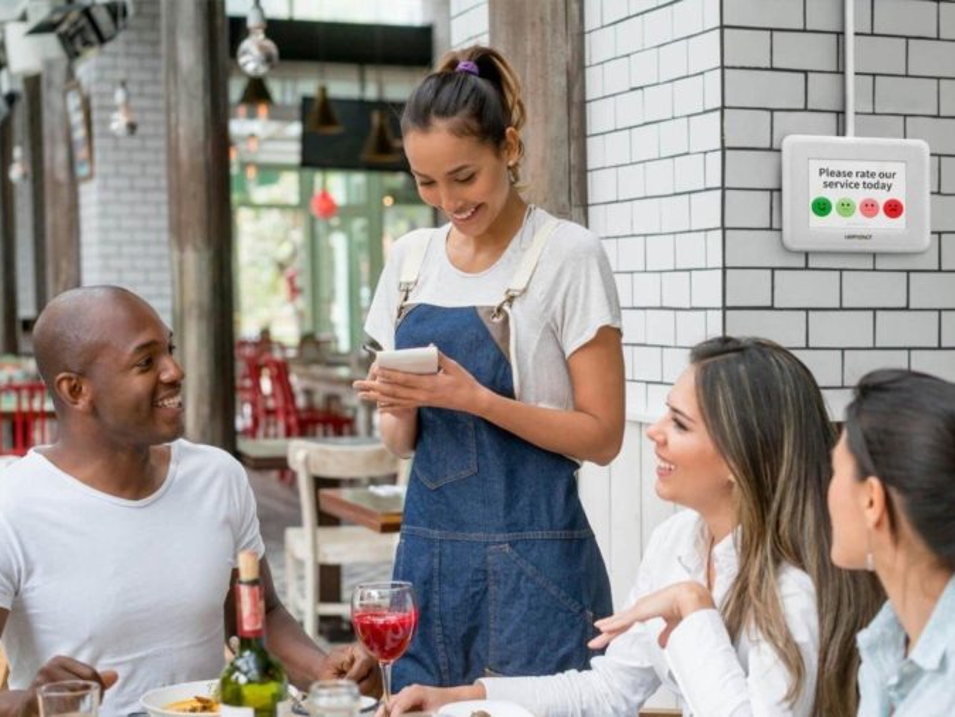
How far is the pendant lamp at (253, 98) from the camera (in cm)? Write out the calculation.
Opposite edges: (255, 77), (255, 119)
Real span ≈ 30.3 cm
Span in pixels = 119 - 77 = 42 px
Focal length ≈ 1550 px
Distance = focal length × real span / span in pixels = 1550 × 30.3 / 42 = 1118.2 cm
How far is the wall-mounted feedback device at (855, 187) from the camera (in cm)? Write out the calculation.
Opposite edges: (781, 194), (931, 194)
Real span ≈ 36.3 cm
Span in pixels = 931 - 781 = 150 px
Distance = focal length × real span / span in pixels = 1550 × 36.3 / 150 = 375.1 cm
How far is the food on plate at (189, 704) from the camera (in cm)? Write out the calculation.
Opposite edges: (167, 706), (218, 706)
Real span ≈ 6.8 cm
Span in pixels = 218 - 167 = 51 px
Distance = focal length × real span / span in pixels = 1550 × 6.8 / 51 = 206.7 cm
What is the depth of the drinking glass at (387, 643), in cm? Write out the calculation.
Opposite edges: (369, 583), (387, 707)
Real span ≈ 17.0 cm
Span in pixels = √((387 - 369)² + (707 - 583)²) = 125 px
Distance = focal length × real span / span in pixels = 1550 × 17.0 / 125 = 210.8 cm
